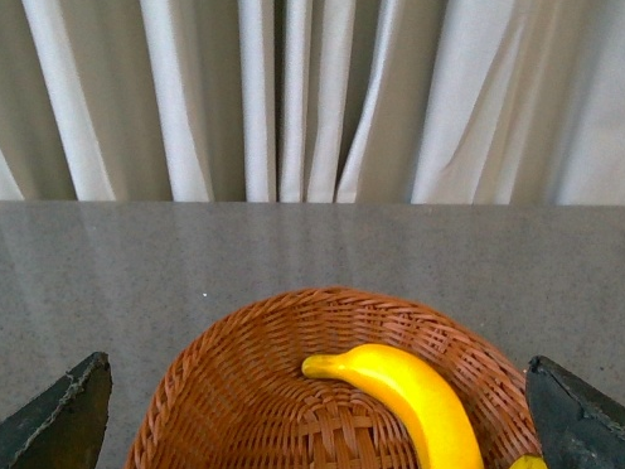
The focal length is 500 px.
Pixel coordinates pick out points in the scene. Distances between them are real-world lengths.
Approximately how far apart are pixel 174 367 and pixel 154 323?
148mm

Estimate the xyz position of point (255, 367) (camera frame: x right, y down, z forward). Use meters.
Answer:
(-0.044, 0.102, 0.378)

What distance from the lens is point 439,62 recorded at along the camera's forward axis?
1.909 ft

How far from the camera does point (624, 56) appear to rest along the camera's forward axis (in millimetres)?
574

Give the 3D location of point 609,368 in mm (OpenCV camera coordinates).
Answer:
(246, 112, 427)

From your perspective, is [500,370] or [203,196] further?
[203,196]

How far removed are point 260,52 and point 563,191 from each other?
42.9cm

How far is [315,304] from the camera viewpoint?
39.3cm

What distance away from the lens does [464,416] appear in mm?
316

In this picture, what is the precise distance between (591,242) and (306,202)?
1.140 feet

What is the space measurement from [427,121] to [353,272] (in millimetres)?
215

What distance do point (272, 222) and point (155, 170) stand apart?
7.85 inches

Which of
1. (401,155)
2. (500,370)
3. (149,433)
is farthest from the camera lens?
(401,155)

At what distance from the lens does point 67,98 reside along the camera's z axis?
1.971 ft

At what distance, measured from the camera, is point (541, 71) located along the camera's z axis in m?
0.590

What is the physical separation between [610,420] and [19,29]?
0.719 meters

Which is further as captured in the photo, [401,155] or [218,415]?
[401,155]

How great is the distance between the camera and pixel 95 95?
0.610m

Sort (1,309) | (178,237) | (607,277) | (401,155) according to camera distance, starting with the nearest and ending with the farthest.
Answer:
(1,309), (607,277), (178,237), (401,155)

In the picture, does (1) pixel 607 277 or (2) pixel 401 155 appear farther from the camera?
(2) pixel 401 155

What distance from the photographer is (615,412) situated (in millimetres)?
83

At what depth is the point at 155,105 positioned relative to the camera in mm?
654

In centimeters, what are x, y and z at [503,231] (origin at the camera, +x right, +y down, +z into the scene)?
(23.0, -0.3, 62.5)
